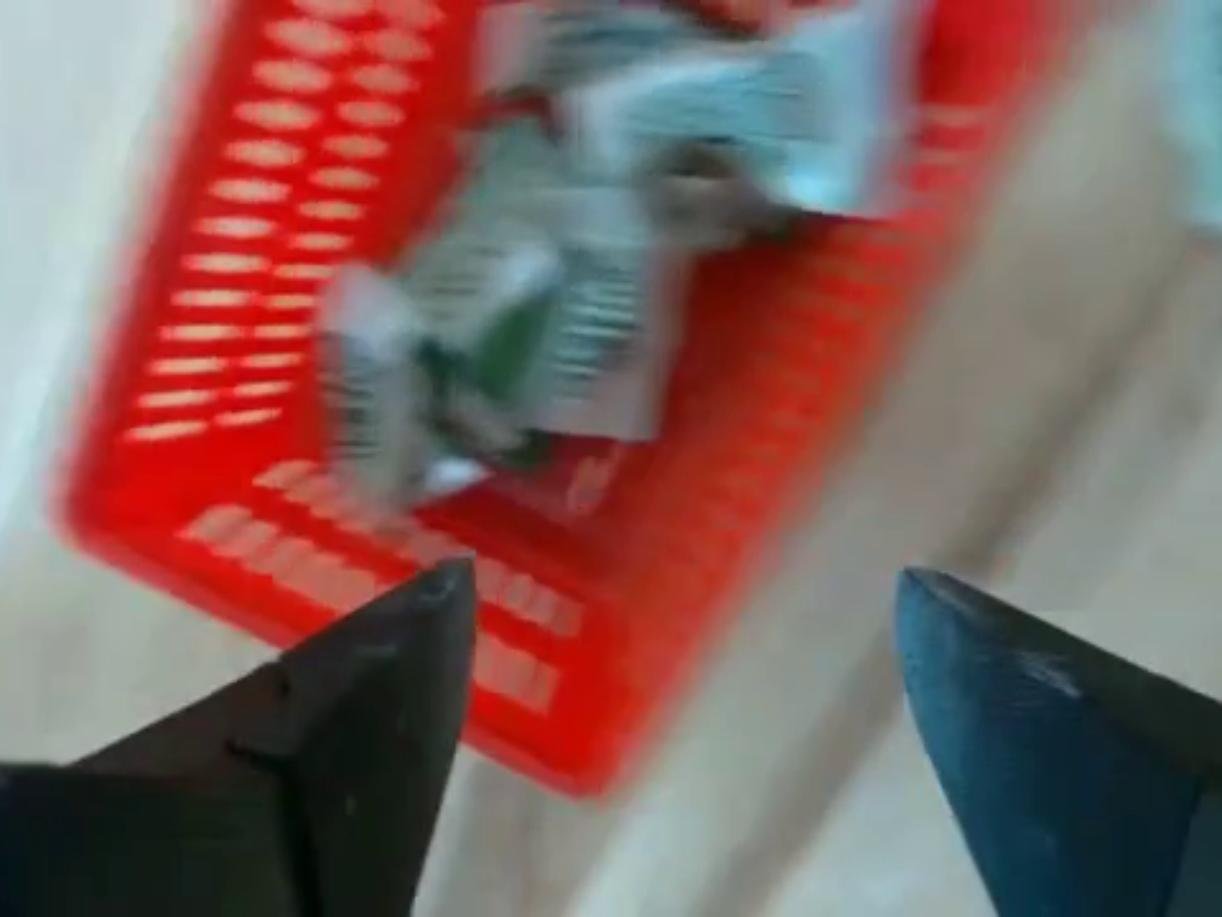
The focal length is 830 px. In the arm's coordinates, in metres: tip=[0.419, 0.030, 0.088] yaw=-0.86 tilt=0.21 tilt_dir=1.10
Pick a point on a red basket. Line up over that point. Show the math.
Red basket: at (316, 156)
Spot straight below the gripper: (699, 498)
Error right in the picture ≈ -0.075 m
Error up in the picture ≈ 0.071 m
Picture right, in the arm's axes = (cos(yaw), sin(yaw)) = (cos(-0.86), sin(-0.86)) = (0.652, -0.758)
Picture up, in the arm's axes = (-sin(yaw), cos(yaw)) = (0.758, 0.652)
Move = error right · picture right + error up · picture up = -0.075 · (0.652, -0.758) + 0.071 · (0.758, 0.652) = (0.005, 0.103) m
Goal = tip + move = (0.419, 0.030) + (0.005, 0.103) = (0.424, 0.133) m
Length of the move = √(0.005² + 0.103²) = 0.103 m
Lined up before moving (within 0.02 m)? 0.103 ≥ 0.02, so no
